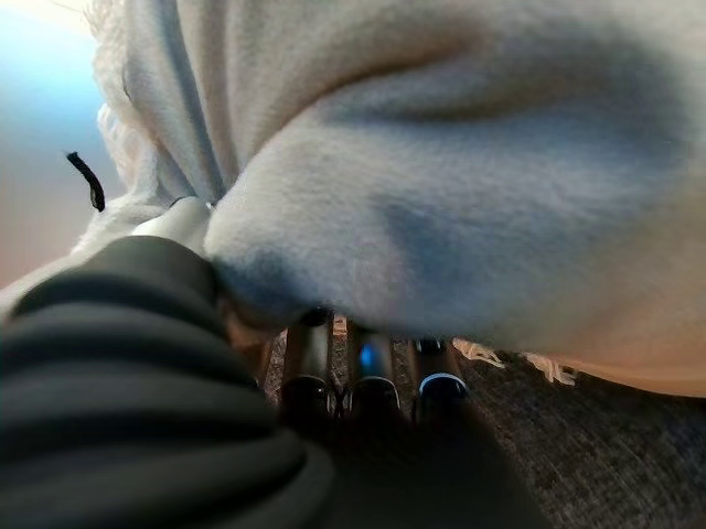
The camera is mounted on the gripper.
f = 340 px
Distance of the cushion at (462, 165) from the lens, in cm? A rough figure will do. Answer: 6cm.
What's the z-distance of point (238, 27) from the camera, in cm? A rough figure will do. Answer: 8cm.
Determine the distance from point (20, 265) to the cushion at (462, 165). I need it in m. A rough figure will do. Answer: 0.64m.
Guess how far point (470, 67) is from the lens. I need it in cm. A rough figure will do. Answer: 6cm.
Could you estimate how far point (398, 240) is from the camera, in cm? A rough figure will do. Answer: 7cm.
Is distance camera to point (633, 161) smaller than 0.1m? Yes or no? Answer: Yes.
